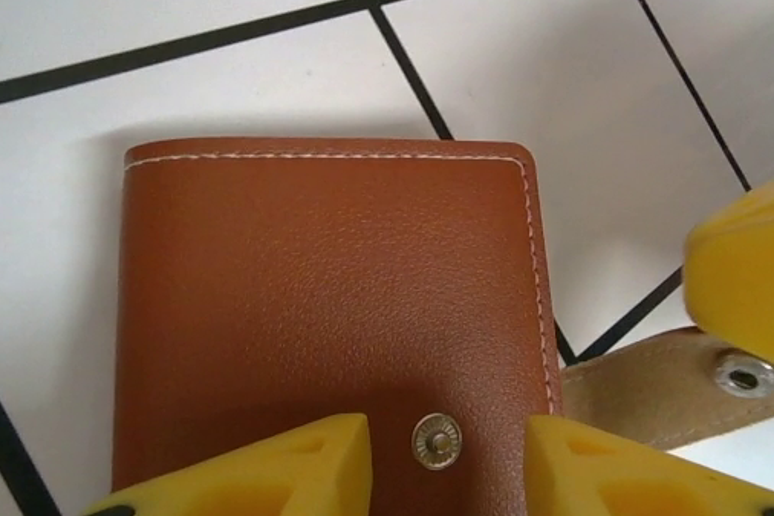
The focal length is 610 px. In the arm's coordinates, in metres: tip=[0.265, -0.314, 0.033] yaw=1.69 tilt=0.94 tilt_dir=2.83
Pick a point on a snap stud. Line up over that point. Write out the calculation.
Snap stud: pixel (436, 440)
Going straight down, the gripper lands at: (431, 443)
Offset right in the picture ~ 0.001 m
Offset up in the picture ~ 0.001 m
Picture right, in the arm's axes = (cos(yaw), sin(yaw)) = (cos(1.69), sin(1.69)) = (-0.119, 0.993)
Picture up, in the arm's axes = (-sin(yaw), cos(yaw)) = (-0.993, -0.119)
Move = offset right * picture right + offset up * picture up = 0.001 * (-0.119, 0.993) + 0.001 * (-0.993, -0.119) = (-0.001, 0.001) m
New position = tip + move = (0.265, -0.314) + (-0.001, 0.001) = (0.264, -0.313) m
Length of the move = sqrt((-0.001)**2 + 0.001**2) = 0.001 m
Lined up before the move (within 0.02 m)? 0.001 < 0.02, so yes
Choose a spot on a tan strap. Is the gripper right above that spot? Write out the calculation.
Tan strap: pixel (640, 395)
Going straight down, the gripper lands at: (431, 443)
Offset right in the picture ~ 0.040 m
Offset up in the picture ~ 0.008 m
Picture right, in the arm's axes = (cos(yaw), sin(yaw)) = (cos(1.69), sin(1.69)) = (-0.119, 0.993)
Picture up, in the arm's axes = (-sin(yaw), cos(yaw)) = (-0.993, -0.119)
Move = offset right * picture right + offset up * picture up = 0.040 * (-0.119, 0.993) + 0.008 * (-0.993, -0.119) = (-0.013, 0.039) m
New position = tip + move = (0.265, -0.314) + (-0.013, 0.039) = (0.252, -0.275) m
Length of the move = sqrt((-0.013)**2 + 0.039**2) = 0.041 m
Lined up (within 0.02 m)? 0.041 >= 0.02, so no
